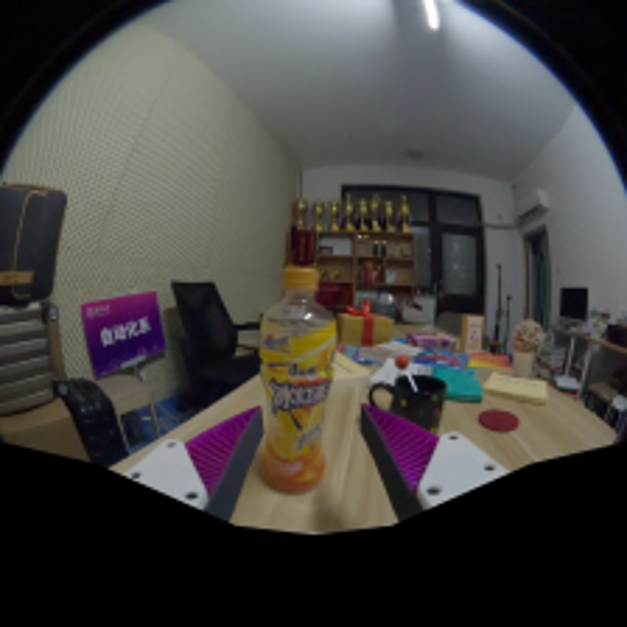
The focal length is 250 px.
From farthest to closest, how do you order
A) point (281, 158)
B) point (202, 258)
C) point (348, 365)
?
point (281, 158), point (202, 258), point (348, 365)

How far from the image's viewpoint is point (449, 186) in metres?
3.048

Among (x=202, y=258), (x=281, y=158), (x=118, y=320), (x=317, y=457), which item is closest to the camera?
(x=317, y=457)

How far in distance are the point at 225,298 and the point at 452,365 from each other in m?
1.967

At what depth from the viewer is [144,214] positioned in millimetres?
1159

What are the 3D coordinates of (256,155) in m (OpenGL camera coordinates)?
(-0.650, 1.770, -2.289)

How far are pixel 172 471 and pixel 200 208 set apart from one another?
2004mm

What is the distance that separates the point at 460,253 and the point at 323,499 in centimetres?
383.1

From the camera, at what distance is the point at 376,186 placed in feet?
10.924

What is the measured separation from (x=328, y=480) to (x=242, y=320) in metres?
2.340

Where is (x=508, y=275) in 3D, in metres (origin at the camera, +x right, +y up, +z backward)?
(3.075, 0.585, -2.923)

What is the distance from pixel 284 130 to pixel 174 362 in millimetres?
2904

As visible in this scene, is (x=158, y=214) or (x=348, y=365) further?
(x=158, y=214)

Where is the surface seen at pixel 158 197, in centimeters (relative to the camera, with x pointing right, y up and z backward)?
(-102.9, 76.2, -123.6)

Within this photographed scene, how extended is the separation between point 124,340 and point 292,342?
139.2 cm

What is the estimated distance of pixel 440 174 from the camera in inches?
120.09

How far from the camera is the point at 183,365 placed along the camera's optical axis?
5.414 feet

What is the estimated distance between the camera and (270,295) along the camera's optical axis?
299.7 centimetres

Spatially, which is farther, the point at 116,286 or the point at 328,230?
the point at 328,230

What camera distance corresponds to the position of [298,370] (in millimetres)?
185

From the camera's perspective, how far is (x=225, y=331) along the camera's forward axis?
5.432 feet

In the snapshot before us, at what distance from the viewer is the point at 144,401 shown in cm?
91.2
